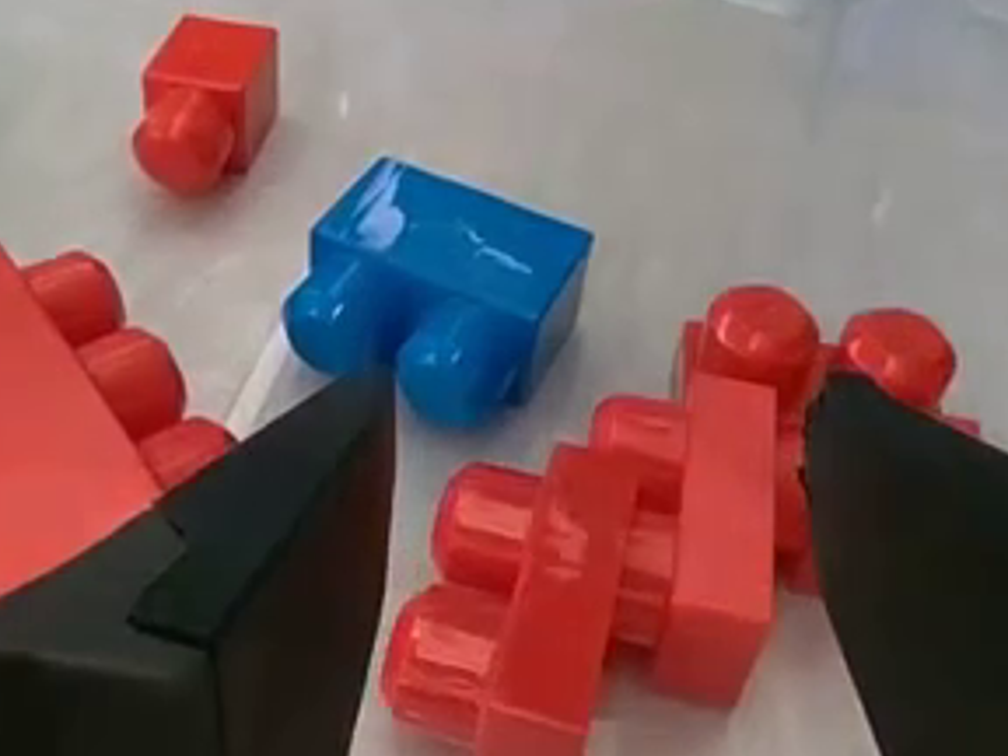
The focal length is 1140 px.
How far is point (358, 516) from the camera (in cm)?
9.0
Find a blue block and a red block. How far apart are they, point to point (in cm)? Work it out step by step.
Blue block: pixel (435, 292), depth ≈ 28.0 cm
Red block: pixel (211, 75), depth ≈ 33.6 cm
Offset in the image plane ≈ 9.1 cm
Depth offset = 33.6 - 28.0 = 5.6 cm
Distance = sqrt(offset in the image plane^2 + depth offset^2) = sqrt(9.1^2 + 5.6^2) = 10.7 cm
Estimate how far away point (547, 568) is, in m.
0.222
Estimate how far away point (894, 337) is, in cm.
26.9
